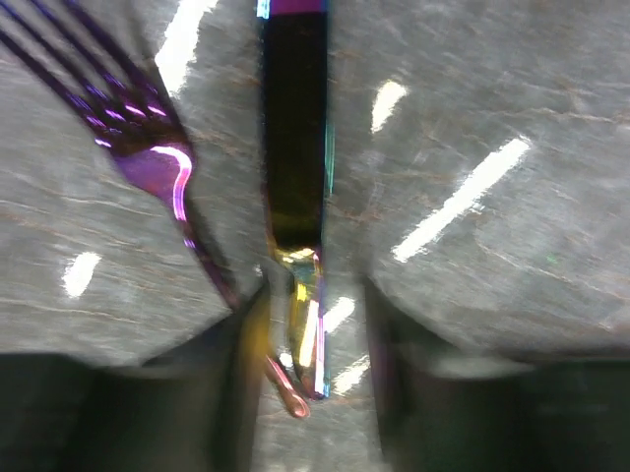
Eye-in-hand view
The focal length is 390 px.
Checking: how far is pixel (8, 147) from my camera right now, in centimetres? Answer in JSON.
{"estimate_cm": 10.7}
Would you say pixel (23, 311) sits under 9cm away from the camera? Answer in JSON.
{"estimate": false}
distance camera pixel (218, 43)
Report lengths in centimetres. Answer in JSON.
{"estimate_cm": 9.5}
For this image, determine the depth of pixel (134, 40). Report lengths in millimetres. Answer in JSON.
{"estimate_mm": 93}
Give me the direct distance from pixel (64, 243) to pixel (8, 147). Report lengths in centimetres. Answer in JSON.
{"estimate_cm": 3.6}
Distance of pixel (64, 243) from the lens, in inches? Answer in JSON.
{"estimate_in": 5.1}
